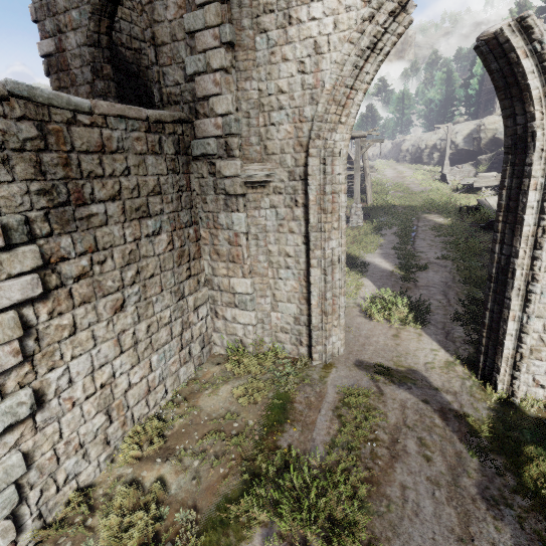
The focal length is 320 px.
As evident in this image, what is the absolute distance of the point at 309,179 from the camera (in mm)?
6804

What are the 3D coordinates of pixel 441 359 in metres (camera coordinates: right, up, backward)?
(4.06, -2.07, -7.83)

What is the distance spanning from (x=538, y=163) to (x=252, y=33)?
590 cm

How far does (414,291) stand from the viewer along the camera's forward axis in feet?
35.9

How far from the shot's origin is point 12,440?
473 centimetres

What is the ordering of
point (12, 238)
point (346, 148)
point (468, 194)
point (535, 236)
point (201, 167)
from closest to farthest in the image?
point (12, 238), point (535, 236), point (346, 148), point (201, 167), point (468, 194)

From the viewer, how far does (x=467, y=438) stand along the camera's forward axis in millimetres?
5897

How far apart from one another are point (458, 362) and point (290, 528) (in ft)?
17.4

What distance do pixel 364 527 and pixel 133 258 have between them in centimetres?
593

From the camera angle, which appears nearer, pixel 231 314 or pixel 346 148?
pixel 346 148

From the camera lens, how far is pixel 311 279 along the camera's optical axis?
295 inches

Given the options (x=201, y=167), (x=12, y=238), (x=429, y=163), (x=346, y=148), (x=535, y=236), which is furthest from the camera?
(x=429, y=163)

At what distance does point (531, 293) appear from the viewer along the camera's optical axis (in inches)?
231

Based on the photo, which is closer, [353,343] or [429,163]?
[353,343]

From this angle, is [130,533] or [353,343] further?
[353,343]

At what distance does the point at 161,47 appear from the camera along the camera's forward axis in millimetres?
7103

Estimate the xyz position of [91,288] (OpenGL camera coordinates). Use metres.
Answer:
(-3.17, -0.26, -5.61)

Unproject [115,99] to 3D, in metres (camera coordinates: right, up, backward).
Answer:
(-4.17, 4.60, -8.34)

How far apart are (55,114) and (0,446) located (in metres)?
4.90

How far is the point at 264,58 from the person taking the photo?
6655 mm

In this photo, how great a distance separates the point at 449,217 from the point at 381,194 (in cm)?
782

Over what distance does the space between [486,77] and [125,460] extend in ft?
166

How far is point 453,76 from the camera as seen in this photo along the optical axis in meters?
53.0
